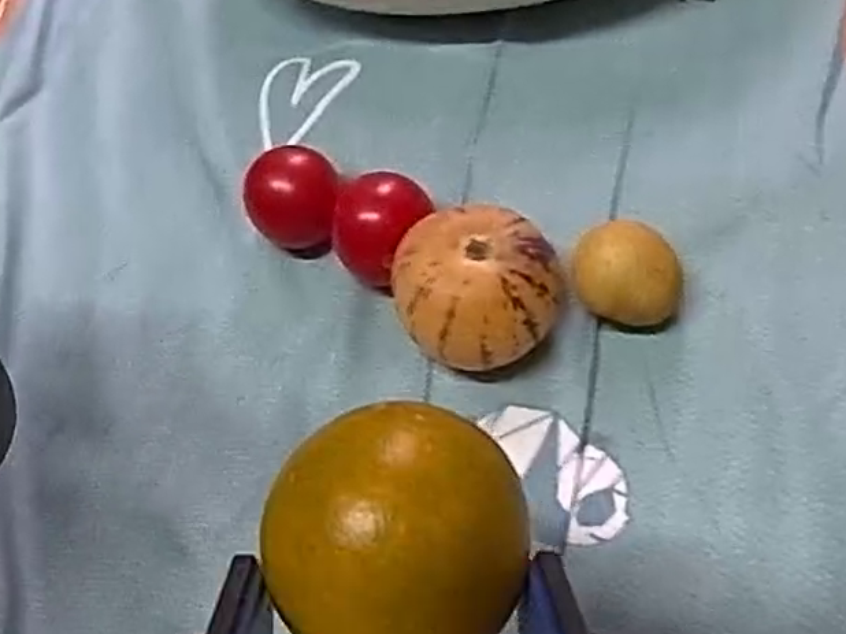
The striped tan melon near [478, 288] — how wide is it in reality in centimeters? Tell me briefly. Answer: Around 4 cm across.
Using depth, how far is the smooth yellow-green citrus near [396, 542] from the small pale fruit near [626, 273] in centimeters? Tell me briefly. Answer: Roughly 11 cm.
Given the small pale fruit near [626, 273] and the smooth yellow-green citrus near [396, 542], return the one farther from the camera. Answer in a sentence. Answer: The small pale fruit lies farther out.
